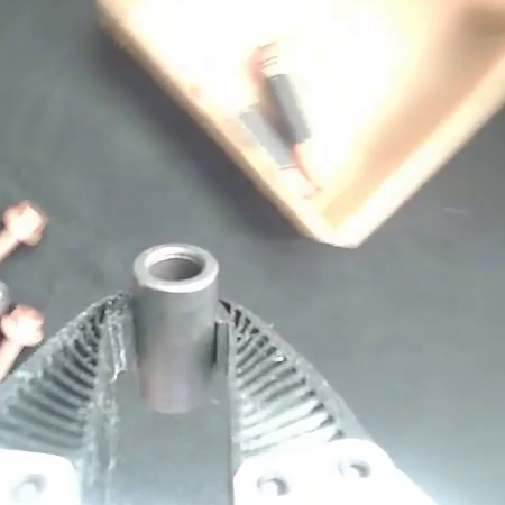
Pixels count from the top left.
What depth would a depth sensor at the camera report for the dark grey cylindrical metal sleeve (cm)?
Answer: 11.9 centimeters
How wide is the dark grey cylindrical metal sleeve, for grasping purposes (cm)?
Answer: 1.9 centimeters
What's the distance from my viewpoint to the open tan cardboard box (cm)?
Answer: 24.0 centimeters
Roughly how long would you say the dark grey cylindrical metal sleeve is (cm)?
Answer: 4.2 centimeters
